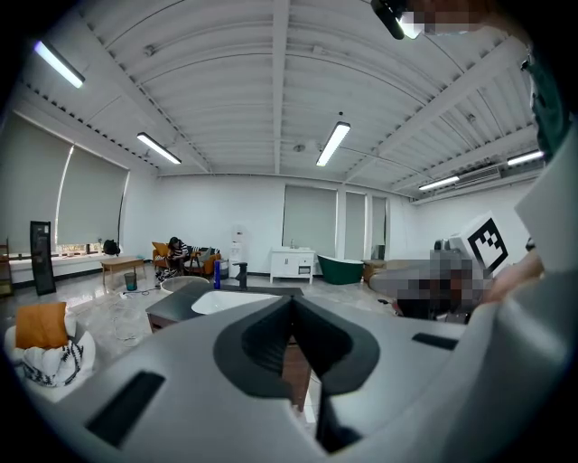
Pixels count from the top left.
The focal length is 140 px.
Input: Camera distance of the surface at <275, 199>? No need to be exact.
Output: 3.5 meters.
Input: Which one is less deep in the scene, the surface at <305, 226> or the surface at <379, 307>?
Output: The surface at <379, 307>.
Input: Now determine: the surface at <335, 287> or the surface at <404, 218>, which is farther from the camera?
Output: The surface at <404, 218>.
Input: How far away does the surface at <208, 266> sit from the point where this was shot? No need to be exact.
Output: 2.7 meters.
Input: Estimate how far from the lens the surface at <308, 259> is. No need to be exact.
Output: 3.0 meters.
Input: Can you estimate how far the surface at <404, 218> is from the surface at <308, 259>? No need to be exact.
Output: 3.8 meters.
